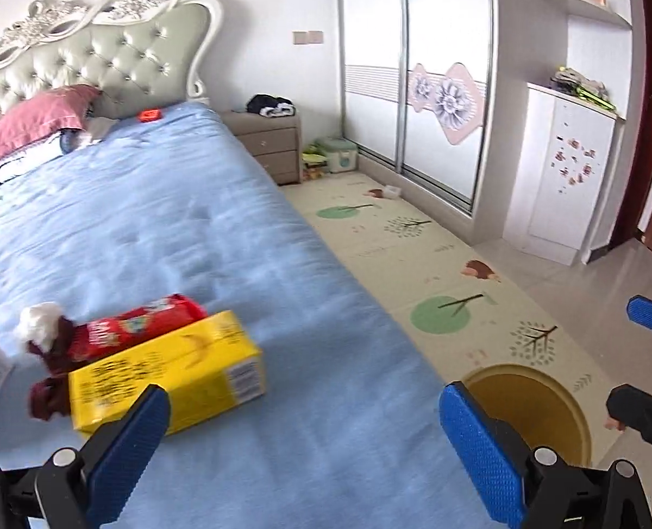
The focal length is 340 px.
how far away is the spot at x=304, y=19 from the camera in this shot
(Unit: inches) 65.3 inches.
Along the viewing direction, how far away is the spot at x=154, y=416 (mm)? 89 millimeters.
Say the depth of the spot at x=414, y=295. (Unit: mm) 1073 millimeters.
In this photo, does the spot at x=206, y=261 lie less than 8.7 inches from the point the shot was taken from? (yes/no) No.
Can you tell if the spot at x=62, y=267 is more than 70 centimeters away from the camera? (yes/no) No.
